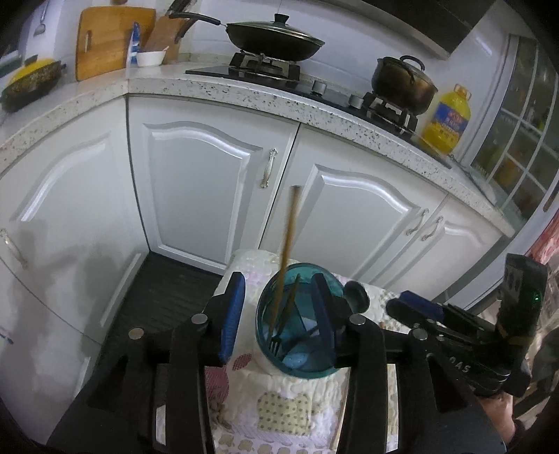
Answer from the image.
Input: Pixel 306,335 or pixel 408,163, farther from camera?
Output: Pixel 408,163.
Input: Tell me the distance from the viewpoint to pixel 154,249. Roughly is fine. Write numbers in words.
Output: Eighty-one centimetres.
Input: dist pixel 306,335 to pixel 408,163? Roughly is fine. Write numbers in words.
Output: Forty-one centimetres.
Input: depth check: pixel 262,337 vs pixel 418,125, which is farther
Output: Pixel 418,125.
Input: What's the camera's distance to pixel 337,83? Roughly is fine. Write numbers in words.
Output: Seventy-seven centimetres.
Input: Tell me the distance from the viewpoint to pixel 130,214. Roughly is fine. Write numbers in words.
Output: Sixty-one centimetres.
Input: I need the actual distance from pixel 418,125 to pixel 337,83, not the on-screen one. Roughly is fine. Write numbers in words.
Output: Forty-four centimetres.
